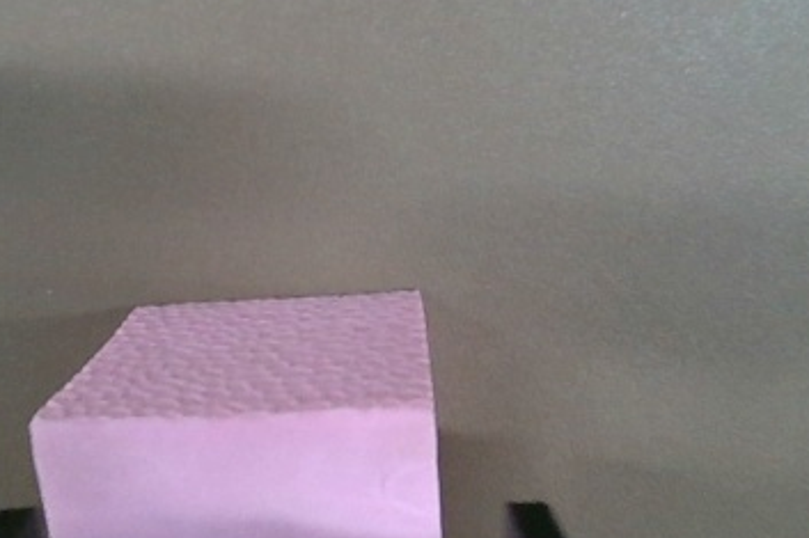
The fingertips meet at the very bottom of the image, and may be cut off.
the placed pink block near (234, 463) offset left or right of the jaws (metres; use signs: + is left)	+0.003
